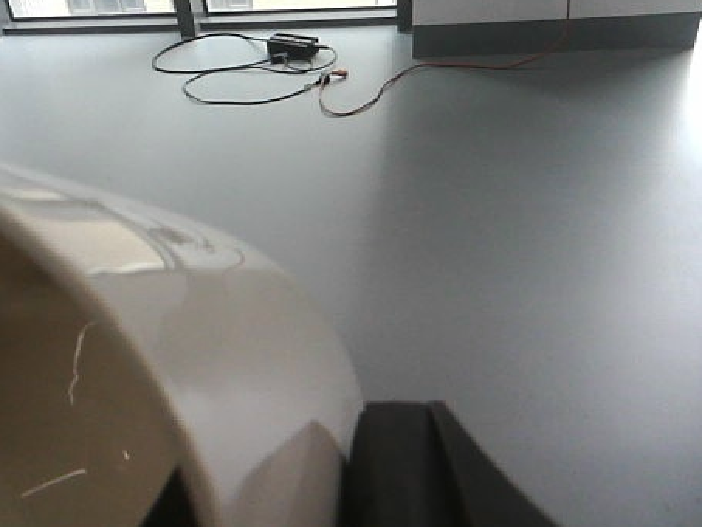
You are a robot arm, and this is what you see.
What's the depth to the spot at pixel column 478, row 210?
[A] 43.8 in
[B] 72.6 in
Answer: [B]
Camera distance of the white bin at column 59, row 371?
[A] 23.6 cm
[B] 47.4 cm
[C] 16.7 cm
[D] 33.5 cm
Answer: [C]
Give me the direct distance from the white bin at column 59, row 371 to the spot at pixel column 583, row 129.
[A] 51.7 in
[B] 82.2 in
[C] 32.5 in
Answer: [B]
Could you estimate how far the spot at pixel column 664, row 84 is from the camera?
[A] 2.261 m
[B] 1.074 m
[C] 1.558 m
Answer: [A]
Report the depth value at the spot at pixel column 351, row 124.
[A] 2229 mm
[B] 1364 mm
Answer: [A]
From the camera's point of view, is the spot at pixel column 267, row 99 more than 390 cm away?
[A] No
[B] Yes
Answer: [A]
